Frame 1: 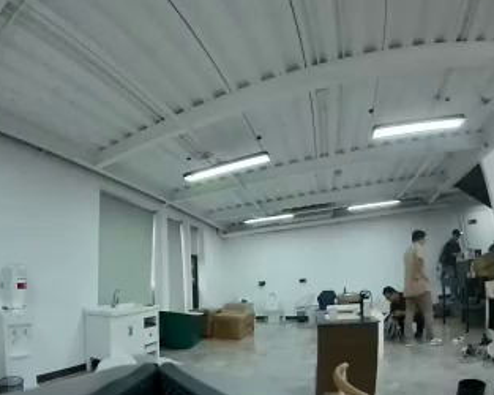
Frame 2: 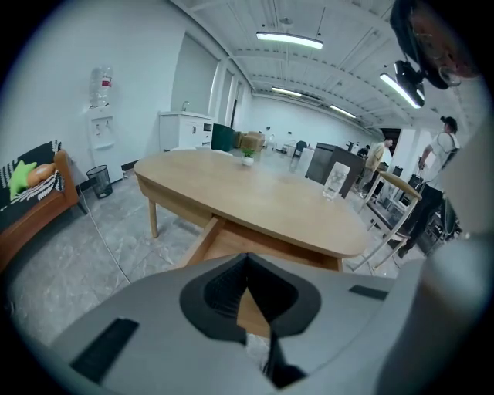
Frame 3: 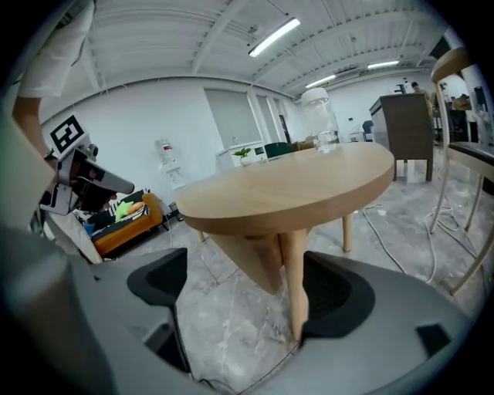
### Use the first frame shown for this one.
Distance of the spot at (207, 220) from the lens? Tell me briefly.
Somewhere near 5.53 m.

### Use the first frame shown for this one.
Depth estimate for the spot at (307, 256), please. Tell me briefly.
5.61 m from the camera.

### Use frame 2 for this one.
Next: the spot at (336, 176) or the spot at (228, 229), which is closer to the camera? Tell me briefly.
The spot at (228, 229), by the look of it.

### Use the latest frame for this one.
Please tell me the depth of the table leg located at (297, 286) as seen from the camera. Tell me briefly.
That's 0.15 m.

